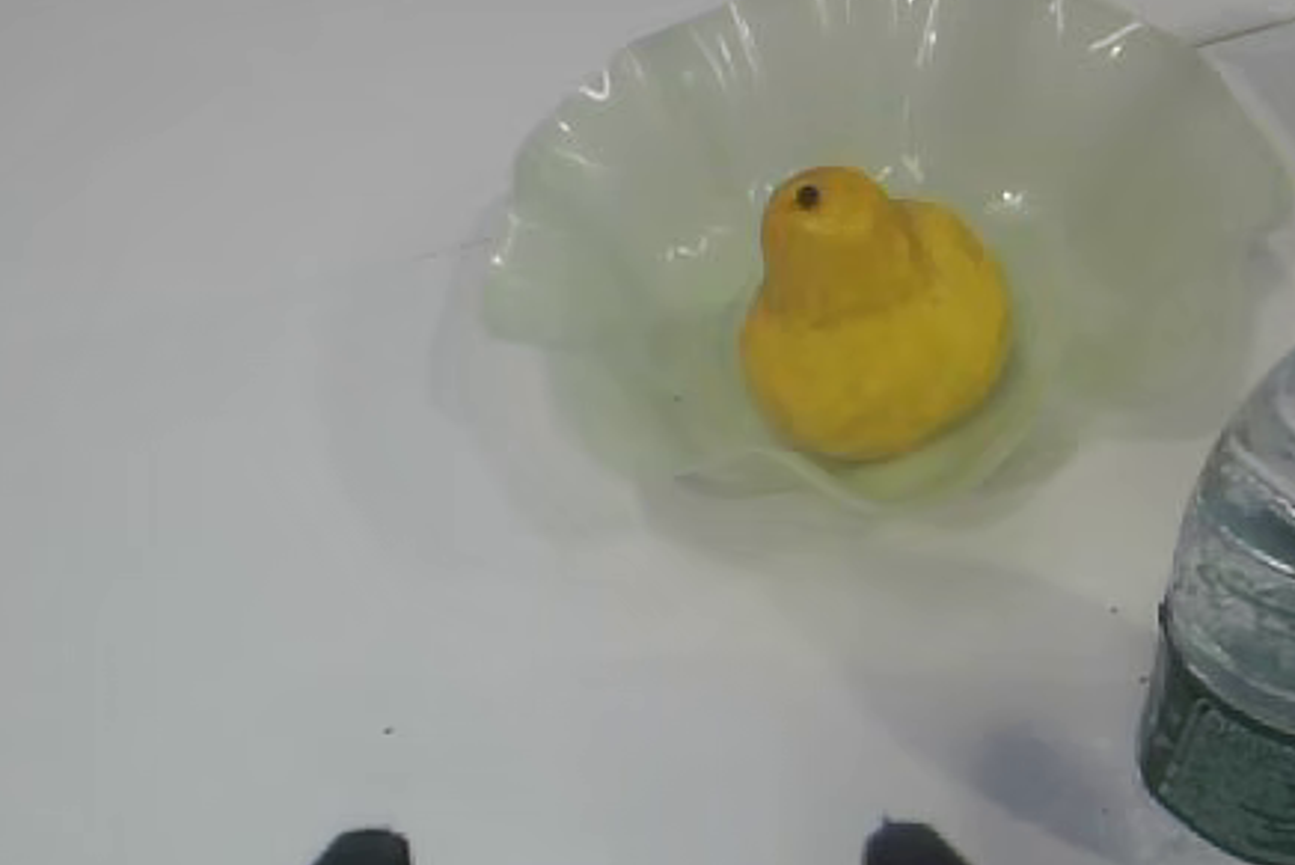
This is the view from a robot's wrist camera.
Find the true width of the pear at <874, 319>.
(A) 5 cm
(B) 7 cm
B
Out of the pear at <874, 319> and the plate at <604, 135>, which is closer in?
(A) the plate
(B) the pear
B
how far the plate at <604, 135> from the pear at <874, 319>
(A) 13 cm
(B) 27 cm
A
